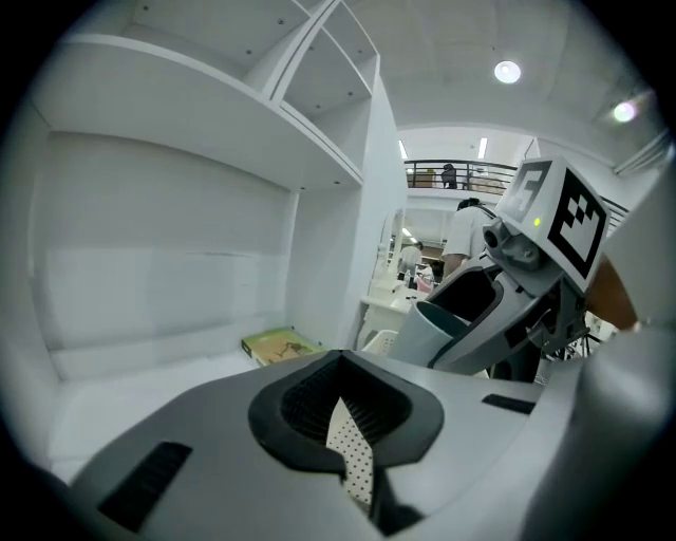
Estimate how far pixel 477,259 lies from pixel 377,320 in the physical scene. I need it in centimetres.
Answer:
106.6
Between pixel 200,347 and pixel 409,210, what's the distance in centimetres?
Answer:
430.5
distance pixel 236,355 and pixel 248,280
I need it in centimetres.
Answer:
21.9
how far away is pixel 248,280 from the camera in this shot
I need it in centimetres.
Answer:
43.6
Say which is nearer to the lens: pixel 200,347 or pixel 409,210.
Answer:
pixel 200,347
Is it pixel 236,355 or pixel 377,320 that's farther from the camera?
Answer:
pixel 377,320
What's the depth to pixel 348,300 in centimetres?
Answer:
43.2
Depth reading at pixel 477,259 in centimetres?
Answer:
14.7
